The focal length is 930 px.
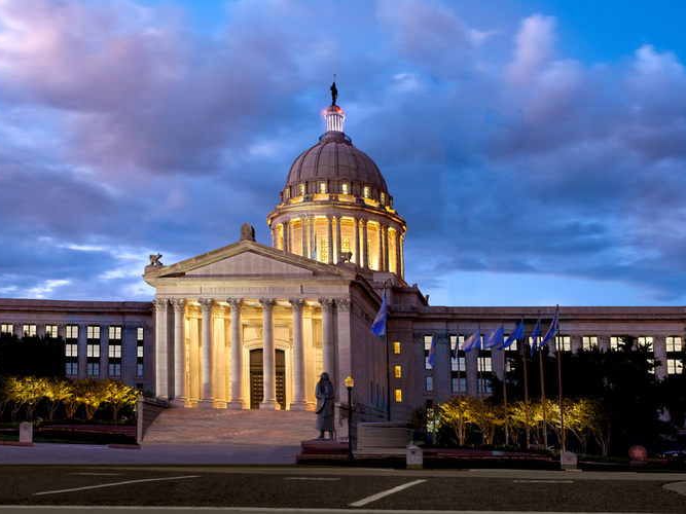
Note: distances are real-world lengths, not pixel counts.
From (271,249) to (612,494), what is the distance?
59404 millimetres

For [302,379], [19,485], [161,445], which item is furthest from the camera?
[302,379]

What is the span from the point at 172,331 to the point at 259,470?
4642 cm

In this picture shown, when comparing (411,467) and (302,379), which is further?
(302,379)

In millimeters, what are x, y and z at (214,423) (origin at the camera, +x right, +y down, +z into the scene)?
(-9214, 11910, 67067)

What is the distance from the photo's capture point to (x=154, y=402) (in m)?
68.5

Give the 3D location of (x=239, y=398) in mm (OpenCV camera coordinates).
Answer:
(-8313, 11323, 74873)

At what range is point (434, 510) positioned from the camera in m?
14.4

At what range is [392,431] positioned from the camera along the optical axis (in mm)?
64539

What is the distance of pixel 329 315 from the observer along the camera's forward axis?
76134 mm

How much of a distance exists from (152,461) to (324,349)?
3404 centimetres

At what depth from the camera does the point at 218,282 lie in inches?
3005

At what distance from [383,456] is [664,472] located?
1284 centimetres

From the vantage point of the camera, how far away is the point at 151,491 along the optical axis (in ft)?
56.4

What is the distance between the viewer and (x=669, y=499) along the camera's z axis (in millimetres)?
16864

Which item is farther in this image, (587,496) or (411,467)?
(411,467)

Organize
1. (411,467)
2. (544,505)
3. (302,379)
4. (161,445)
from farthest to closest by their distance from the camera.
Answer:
(302,379) → (161,445) → (411,467) → (544,505)

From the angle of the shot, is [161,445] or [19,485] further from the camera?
[161,445]

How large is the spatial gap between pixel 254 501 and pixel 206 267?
203 feet

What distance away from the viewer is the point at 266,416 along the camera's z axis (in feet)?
230

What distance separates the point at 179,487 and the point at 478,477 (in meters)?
9.90

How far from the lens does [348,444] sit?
46.3 meters

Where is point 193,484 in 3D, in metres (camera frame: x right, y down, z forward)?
(-3.12, 4.76, 19.57)
